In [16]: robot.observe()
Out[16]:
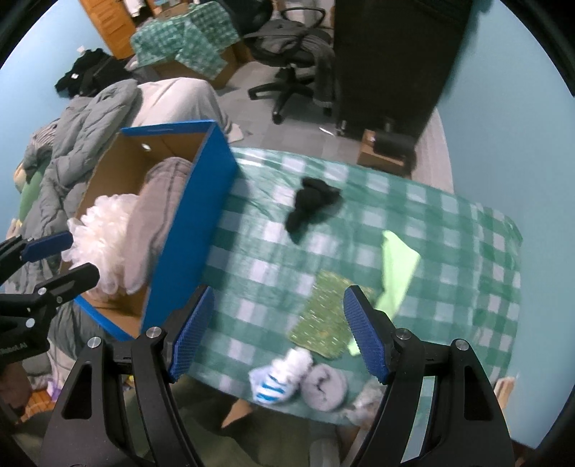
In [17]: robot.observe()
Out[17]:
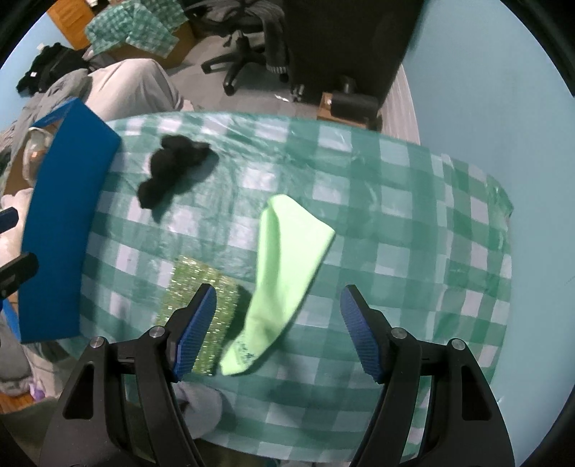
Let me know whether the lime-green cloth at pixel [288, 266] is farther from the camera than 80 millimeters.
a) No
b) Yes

b) Yes

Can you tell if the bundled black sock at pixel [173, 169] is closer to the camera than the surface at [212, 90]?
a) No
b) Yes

b) Yes

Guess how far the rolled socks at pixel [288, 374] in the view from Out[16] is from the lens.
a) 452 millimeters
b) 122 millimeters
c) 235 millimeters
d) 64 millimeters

c) 235 millimeters

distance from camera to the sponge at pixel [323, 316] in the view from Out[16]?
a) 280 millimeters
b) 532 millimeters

a) 280 millimeters

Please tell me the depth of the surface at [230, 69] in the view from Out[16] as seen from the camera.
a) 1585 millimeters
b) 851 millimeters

a) 1585 millimeters

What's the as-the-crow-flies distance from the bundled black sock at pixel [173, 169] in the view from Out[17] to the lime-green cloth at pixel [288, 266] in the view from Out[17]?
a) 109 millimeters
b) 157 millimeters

b) 157 millimeters

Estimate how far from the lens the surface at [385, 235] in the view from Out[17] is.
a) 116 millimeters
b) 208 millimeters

b) 208 millimeters

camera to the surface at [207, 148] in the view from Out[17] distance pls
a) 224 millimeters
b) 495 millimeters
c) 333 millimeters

a) 224 millimeters

